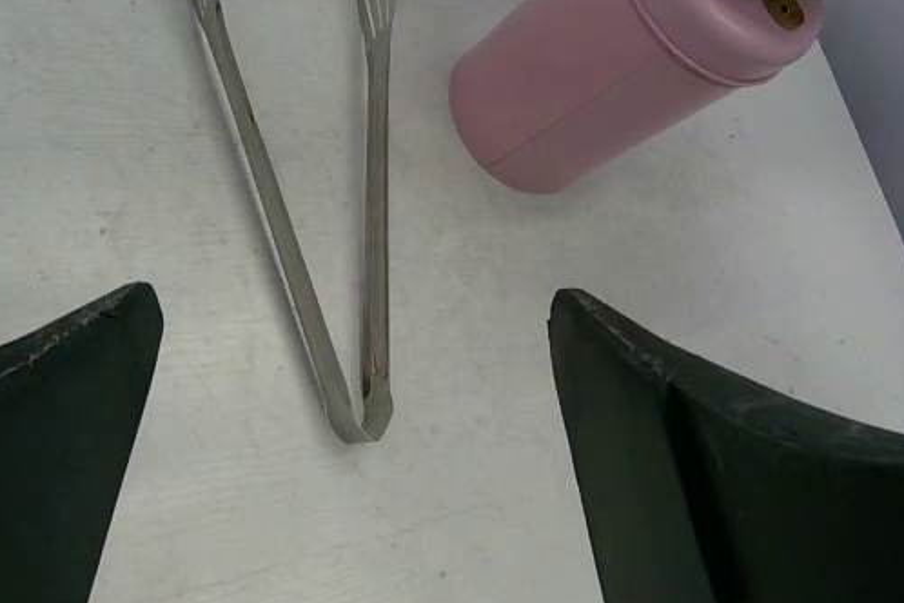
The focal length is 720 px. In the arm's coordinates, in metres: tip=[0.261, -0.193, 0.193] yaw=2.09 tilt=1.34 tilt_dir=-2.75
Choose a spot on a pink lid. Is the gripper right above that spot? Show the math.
Pink lid: at (710, 20)
Going straight down, the gripper lands at: (155, 420)
Gap right in the image: about 0.168 m
Gap up in the image: about 0.151 m
Image right, in the arm's axes = (cos(yaw), sin(yaw)) = (cos(2.09), sin(2.09)) = (-0.496, 0.868)
Image up, in the arm's axes = (-sin(yaw), cos(yaw)) = (-0.868, -0.496)
Move = gap right * image right + gap up * image up = 0.168 * (-0.496, 0.868) + 0.151 * (-0.868, -0.496) = (-0.214, 0.071) m
New position = tip + move = (0.261, -0.193) + (-0.214, 0.071) = (0.047, -0.122) m
Distance to move = sqrt((-0.214)^2 + 0.071^2) = 0.225 m
Lined up (within 0.02 m)? 0.225 >= 0.02, so no
